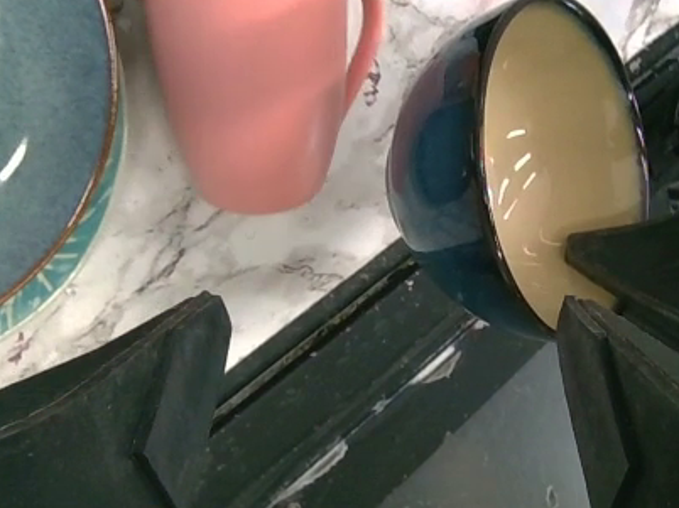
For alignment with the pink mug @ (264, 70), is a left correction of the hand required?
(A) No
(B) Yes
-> B
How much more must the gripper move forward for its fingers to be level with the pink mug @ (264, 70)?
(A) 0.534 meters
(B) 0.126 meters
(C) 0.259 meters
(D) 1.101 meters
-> B
